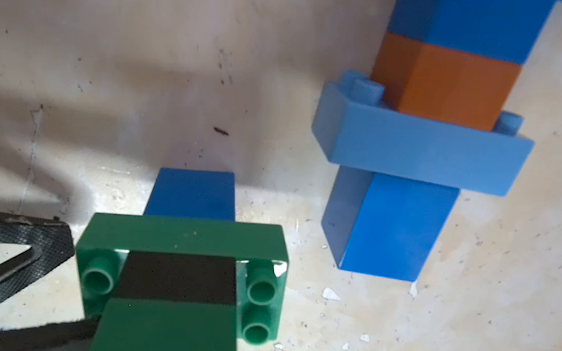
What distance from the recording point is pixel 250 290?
111 millimetres

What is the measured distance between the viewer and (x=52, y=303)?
0.176m

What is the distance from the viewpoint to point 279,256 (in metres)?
0.113

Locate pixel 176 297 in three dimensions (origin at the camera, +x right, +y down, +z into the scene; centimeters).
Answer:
(-2.7, 2.9, 9.1)

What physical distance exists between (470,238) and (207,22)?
0.146 m

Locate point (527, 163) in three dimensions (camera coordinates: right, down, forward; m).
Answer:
(0.101, -0.004, 0.176)

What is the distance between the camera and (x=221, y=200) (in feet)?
0.458

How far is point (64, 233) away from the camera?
0.489ft

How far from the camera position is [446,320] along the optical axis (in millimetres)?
206

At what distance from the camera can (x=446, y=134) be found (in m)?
0.130

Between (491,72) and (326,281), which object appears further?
(326,281)

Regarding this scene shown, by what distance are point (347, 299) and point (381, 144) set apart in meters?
0.094

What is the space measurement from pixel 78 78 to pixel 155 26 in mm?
35

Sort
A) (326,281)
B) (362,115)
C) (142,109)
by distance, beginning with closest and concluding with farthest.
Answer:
(362,115) < (142,109) < (326,281)

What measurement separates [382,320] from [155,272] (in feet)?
0.469

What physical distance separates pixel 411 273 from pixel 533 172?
2.82 inches

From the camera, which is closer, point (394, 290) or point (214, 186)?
point (214, 186)

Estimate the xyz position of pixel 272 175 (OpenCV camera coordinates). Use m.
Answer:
(-0.005, 0.000, 0.164)

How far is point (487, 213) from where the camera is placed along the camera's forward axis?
18.4cm

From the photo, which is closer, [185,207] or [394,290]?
[185,207]

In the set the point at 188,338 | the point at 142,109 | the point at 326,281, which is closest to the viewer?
the point at 188,338

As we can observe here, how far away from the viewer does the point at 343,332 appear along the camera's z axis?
203 mm

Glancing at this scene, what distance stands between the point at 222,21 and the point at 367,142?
0.212 feet
